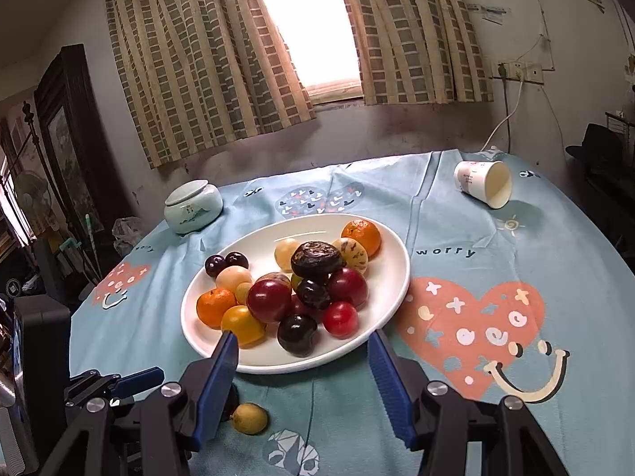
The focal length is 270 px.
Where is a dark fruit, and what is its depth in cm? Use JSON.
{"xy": [297, 330], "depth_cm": 22.0}
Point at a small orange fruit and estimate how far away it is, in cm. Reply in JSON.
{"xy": [213, 304], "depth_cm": 27.2}
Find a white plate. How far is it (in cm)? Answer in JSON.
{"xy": [389, 269], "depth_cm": 28.3}
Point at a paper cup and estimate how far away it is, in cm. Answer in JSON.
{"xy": [485, 181], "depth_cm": 31.6}
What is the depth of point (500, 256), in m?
0.257
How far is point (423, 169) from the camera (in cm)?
48.7
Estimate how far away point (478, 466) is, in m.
0.116
